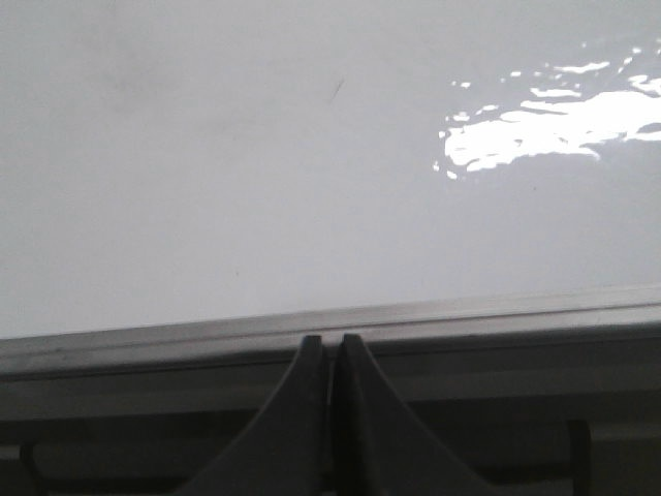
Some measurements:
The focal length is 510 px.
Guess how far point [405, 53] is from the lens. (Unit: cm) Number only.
30

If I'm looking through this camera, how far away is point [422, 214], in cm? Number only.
27

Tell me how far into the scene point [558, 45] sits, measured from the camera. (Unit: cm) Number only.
28

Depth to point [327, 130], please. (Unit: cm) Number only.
29

